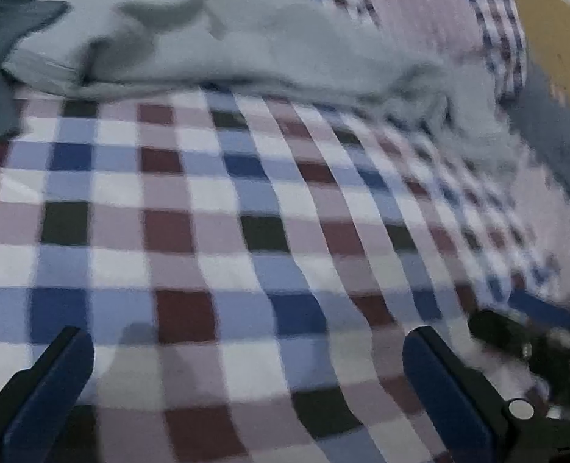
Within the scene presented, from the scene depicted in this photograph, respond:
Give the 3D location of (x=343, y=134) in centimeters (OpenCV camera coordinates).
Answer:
(4.9, -7.9, 29.9)

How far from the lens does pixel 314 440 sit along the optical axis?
125 mm

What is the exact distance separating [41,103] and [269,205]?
0.161 meters

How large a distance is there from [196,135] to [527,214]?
0.402m

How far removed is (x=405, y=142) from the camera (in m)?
0.351

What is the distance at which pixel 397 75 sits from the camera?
35.9cm

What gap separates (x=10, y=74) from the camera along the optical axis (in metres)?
0.186

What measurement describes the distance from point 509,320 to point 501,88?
665 millimetres

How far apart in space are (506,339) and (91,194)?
0.723ft

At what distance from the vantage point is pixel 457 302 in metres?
0.235

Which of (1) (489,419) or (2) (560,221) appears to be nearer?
(1) (489,419)

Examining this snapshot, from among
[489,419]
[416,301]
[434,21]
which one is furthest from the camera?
[434,21]

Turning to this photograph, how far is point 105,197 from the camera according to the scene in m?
0.168

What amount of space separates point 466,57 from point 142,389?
729mm

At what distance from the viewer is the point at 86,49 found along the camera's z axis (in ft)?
0.614

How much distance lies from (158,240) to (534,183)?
583 mm

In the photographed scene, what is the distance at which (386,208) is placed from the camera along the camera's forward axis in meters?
0.258

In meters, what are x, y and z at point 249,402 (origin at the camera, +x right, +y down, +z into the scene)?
(-0.012, 0.066, 0.134)

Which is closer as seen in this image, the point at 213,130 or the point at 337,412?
the point at 337,412

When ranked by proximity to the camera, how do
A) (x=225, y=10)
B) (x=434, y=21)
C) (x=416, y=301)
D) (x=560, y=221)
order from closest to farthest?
(x=416, y=301), (x=225, y=10), (x=560, y=221), (x=434, y=21)

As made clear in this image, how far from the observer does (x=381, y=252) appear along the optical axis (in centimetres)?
22.8

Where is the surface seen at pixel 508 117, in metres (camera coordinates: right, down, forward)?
(0.530, -0.259, 0.737)

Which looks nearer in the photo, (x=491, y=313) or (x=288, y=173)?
(x=491, y=313)
